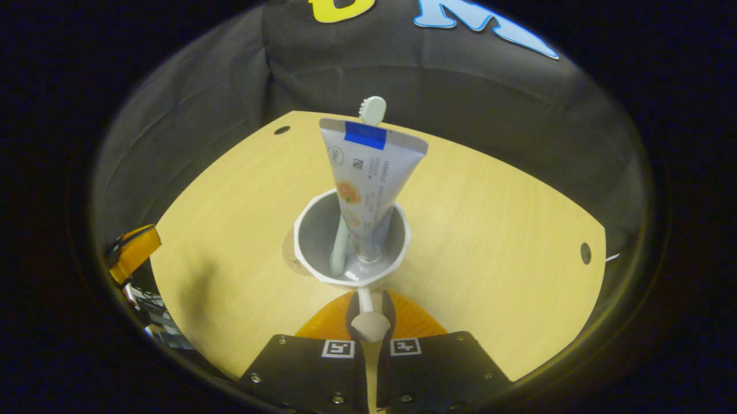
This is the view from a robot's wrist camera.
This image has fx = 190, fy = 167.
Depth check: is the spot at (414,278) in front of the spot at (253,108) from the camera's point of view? yes
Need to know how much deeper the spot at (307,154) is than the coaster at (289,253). roughly 6.5 inches
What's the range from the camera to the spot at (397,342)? roughly 2.4 inches
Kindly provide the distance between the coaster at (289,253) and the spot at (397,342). roughly 10.8 inches
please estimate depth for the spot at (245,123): roughly 25.2 inches
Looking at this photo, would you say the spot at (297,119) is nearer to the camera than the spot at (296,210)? no
